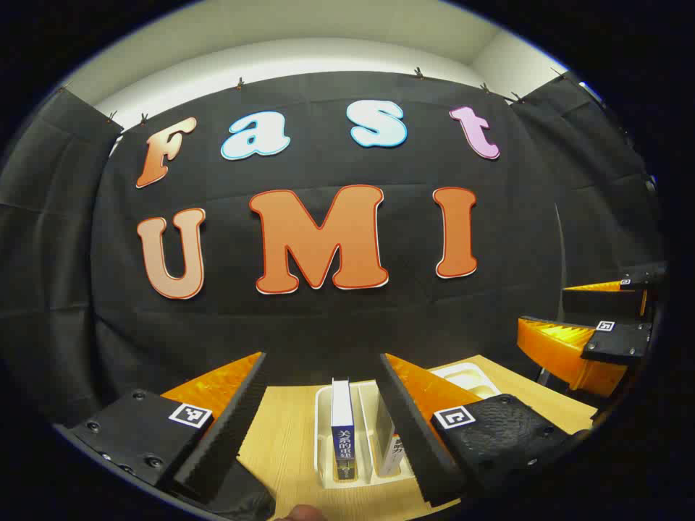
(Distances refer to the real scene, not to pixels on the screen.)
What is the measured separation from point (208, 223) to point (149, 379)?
79.9cm

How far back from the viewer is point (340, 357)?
2.194 ft

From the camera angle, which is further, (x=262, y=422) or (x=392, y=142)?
(x=392, y=142)

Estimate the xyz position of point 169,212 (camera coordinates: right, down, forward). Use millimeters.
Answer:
(-578, -188, 581)

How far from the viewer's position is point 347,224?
2.061ft

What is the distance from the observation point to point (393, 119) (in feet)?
2.08

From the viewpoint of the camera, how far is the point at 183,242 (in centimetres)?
59.2

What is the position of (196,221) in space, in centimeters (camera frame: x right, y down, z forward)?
(-45.7, -14.3, 59.2)

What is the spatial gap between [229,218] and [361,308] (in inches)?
19.33

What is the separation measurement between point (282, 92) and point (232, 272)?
0.74 meters

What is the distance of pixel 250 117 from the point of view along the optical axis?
593 mm

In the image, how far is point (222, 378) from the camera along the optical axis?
94mm

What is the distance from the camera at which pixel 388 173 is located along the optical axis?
2.095 ft

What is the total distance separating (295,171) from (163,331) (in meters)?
0.77

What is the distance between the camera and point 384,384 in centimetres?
12.2

